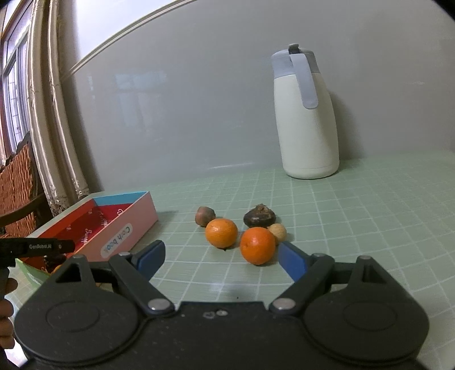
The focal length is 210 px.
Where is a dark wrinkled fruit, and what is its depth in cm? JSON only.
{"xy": [261, 216], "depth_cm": 27.1}
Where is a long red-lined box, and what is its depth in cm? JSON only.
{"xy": [125, 212], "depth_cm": 29.3}
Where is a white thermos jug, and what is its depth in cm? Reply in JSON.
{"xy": [297, 148], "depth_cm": 38.4}
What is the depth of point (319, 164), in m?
0.379
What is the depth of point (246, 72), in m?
0.467
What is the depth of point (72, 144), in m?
0.671
